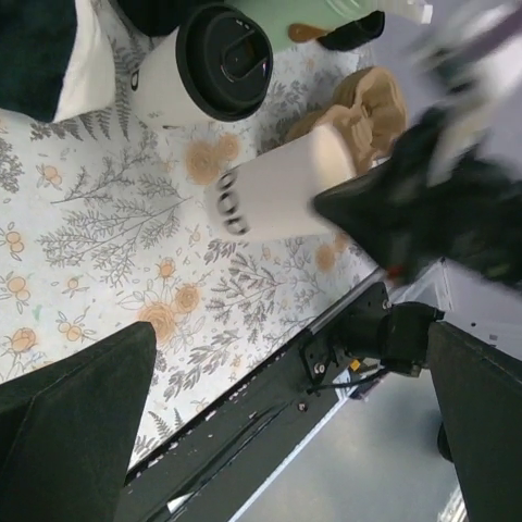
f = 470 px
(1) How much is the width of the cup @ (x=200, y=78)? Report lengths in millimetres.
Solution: 82 millimetres or so.
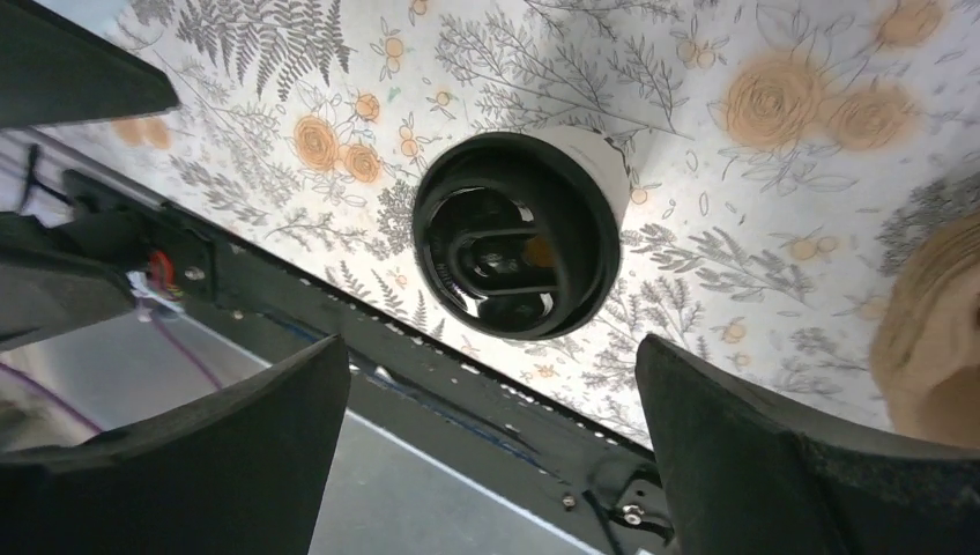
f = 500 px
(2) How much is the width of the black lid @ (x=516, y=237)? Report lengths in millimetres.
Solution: 80 millimetres or so.
